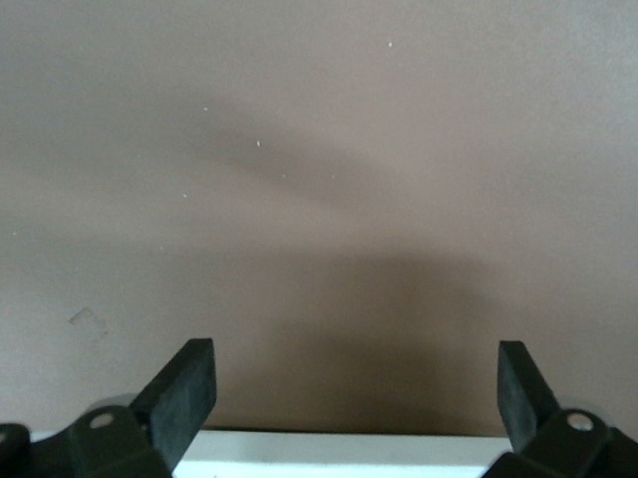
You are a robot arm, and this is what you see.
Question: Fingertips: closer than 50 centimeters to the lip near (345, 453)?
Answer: Yes

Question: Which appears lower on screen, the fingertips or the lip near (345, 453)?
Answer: The lip near (345, 453)

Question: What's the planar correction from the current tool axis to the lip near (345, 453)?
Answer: Left by 1.8 centimeters, down by 14.1 centimeters

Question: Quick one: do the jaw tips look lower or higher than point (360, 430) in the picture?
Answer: Higher

